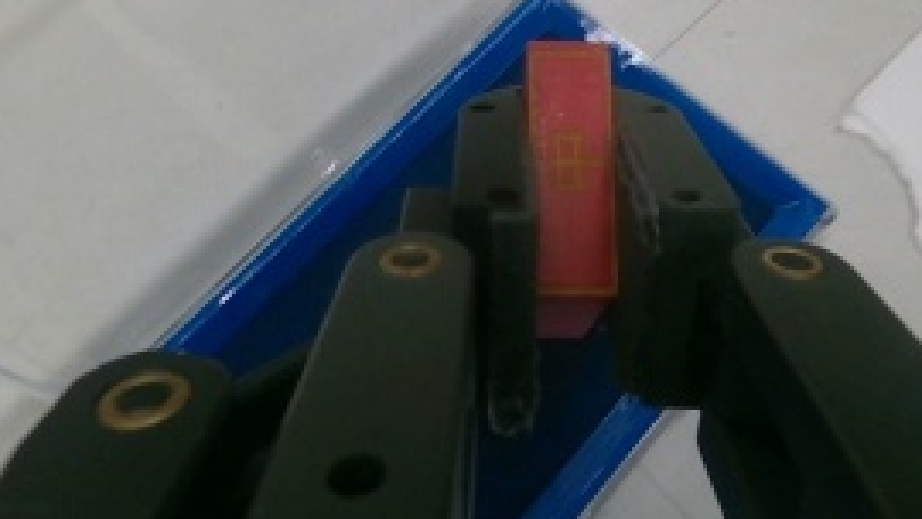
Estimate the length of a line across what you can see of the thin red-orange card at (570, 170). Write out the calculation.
Actual size ~ 4.3 cm
Edges: (567, 41), (574, 335)
Apparent size = sqrt((574 - 567)**2 + (335 - 41)**2) = 294 px
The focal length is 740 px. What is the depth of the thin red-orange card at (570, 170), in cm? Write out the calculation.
Distance = focal length * actual size / apparent size = 740 * 4.3 / 294 = 10.8 cm
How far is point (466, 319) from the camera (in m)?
0.07
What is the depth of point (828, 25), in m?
0.19
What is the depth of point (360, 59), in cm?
18.5
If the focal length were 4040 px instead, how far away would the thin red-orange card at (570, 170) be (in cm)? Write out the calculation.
Distance = focal length * actual size / apparent size = 4040 * 4.3 / 294 = 59.1 cm
